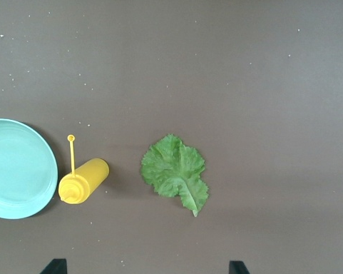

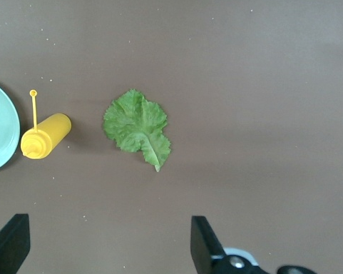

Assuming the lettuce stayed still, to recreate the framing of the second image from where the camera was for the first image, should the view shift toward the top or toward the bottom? toward the bottom
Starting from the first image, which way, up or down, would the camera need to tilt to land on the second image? down
